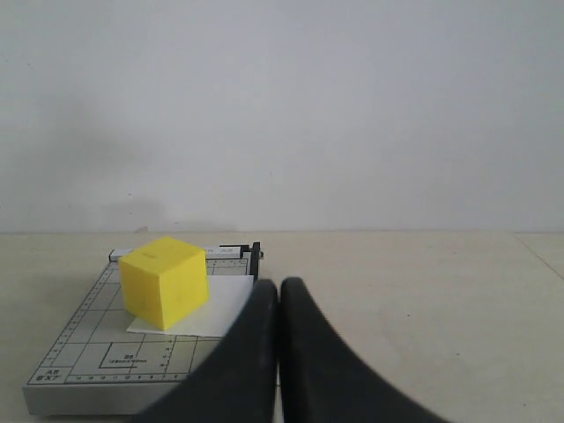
Looking at the yellow cube, how wide is it (cm)? No need to be exact. Spell it out.
Eight centimetres
What's the range from the camera to the yellow cube (cm)? No need to be exact. Spell it out.
Forty centimetres
How far apart are the yellow cube at (x=165, y=279) and the paper at (x=218, y=309) in real space, point to point (cm)? No need to be exact. Spell it out.
Seven centimetres
